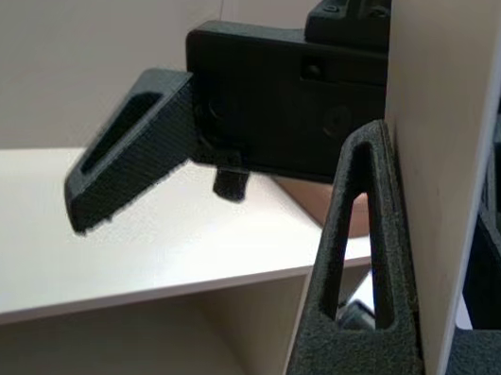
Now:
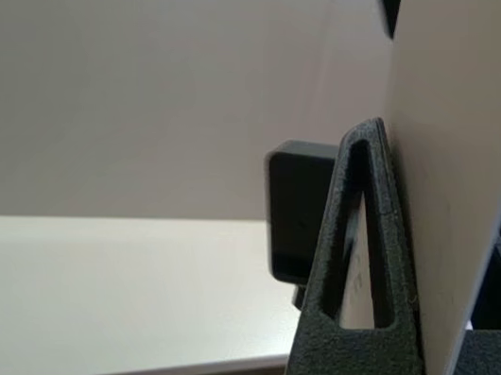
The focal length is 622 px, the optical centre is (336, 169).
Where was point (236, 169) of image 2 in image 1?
hidden
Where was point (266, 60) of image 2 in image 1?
out of view
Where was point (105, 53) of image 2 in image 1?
out of view
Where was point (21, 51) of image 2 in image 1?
out of view
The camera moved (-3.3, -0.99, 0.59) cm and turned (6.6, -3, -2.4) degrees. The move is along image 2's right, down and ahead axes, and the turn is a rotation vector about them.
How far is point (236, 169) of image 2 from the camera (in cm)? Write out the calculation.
Same point in image 1: hidden, so can't triangulate
Depth ≈ 118.1 cm
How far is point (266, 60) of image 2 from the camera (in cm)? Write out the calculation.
Same point in image 1: out of view, so can't triangulate
Depth ≈ 112.5 cm
